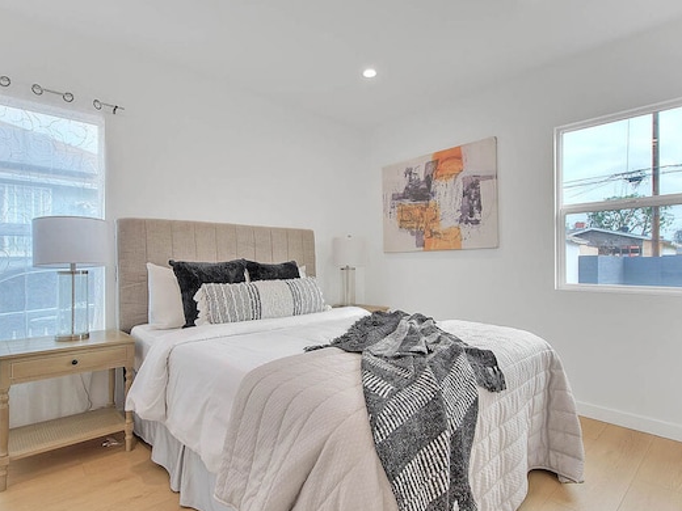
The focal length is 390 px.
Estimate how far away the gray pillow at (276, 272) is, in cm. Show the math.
Edge pixels: (246, 271), (299, 271)
True size ≈ 39.4 cm
Size in pixels = 299 - 246 = 53 px
Depth = focal length * true size / size in pixels = 390 * 39.4 / 53 = 289.9 cm
